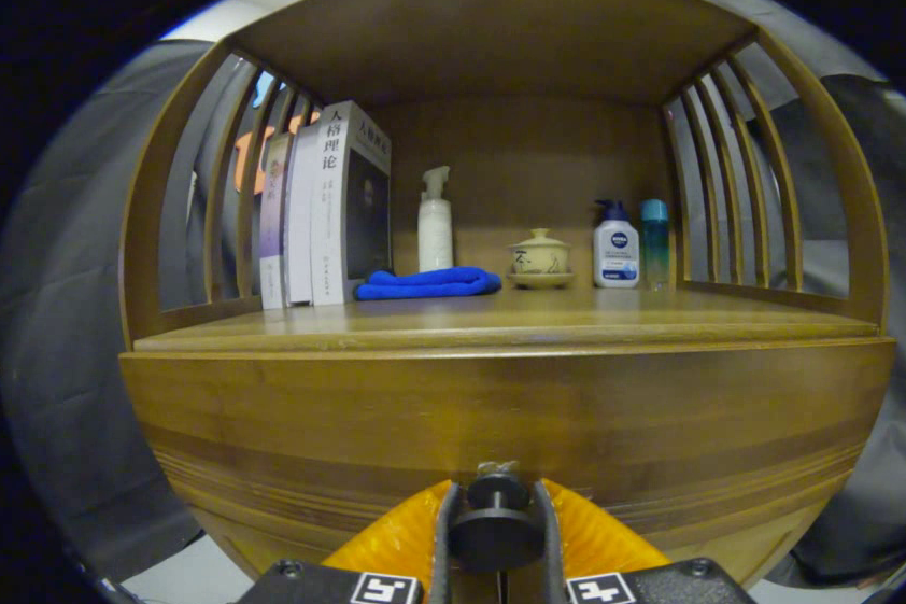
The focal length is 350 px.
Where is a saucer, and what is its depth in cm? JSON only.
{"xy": [541, 282], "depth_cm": 39.5}
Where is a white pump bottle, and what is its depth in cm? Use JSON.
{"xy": [436, 226], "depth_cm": 40.9}
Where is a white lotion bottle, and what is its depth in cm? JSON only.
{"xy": [616, 247], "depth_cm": 42.3}
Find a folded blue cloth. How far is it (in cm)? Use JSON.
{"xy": [427, 282], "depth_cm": 33.1}
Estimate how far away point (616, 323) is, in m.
0.136
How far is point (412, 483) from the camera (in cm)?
13.6
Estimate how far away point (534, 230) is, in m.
0.414
